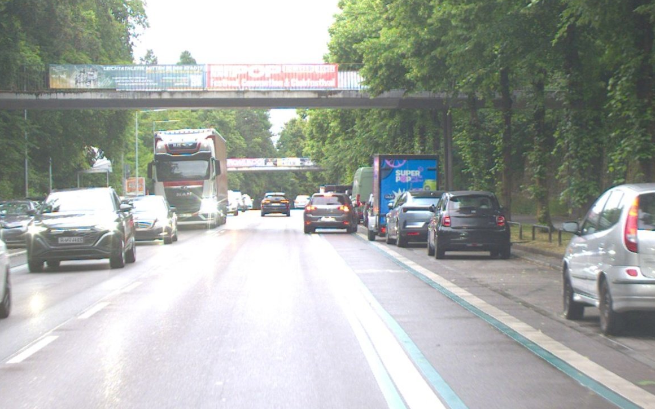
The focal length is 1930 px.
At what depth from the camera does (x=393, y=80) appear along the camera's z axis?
68.9m

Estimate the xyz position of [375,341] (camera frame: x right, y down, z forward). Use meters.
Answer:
(0.48, 1.37, 19.54)

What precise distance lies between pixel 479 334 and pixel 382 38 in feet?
161

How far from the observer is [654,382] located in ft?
52.1

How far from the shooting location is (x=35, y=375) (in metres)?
16.0

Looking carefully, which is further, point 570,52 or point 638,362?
point 570,52

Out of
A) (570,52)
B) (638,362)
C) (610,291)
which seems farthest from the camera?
(570,52)

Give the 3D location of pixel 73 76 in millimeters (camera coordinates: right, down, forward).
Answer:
(-9747, -4875, 74079)

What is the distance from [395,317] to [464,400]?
8948 millimetres

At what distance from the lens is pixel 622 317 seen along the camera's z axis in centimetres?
2036

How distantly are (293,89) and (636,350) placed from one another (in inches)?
2186

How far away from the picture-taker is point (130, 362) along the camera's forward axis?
56.6 ft

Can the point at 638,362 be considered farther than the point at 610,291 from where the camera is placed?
No

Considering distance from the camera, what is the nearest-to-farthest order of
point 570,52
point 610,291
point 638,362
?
1. point 638,362
2. point 610,291
3. point 570,52

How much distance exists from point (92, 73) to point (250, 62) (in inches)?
238

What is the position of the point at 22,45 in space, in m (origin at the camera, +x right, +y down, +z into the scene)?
(-11.11, -5.75, 70.49)

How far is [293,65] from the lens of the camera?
74146 mm

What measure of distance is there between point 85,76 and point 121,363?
5782 centimetres

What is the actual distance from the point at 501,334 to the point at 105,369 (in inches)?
213

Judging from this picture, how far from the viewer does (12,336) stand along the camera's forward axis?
20319 millimetres

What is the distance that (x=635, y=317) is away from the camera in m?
19.9

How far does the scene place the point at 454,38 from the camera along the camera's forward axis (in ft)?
189
